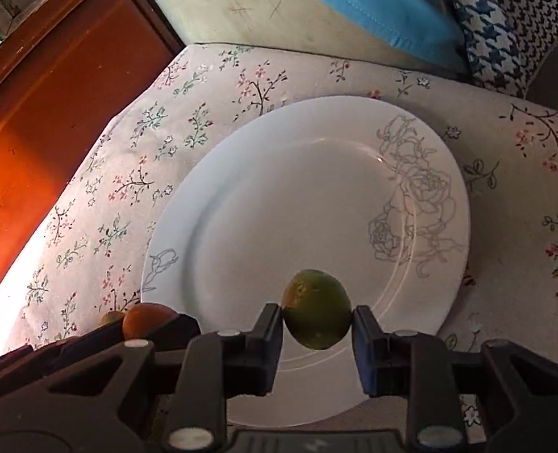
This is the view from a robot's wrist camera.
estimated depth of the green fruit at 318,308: 0.139 m.
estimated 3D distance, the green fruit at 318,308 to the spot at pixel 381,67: 0.203 m.
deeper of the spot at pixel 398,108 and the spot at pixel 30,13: The spot at pixel 30,13.
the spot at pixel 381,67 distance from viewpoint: 0.275 m.
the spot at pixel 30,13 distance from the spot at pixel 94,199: 0.201 m.
